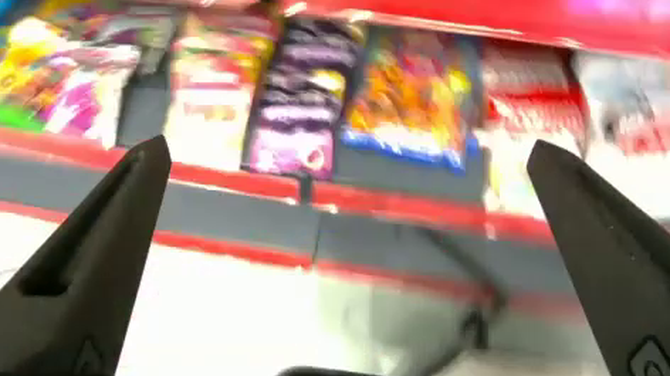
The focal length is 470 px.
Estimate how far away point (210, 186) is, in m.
0.65
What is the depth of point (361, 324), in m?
1.03
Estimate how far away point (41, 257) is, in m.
0.08
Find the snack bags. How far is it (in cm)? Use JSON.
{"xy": [288, 97], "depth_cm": 64.4}
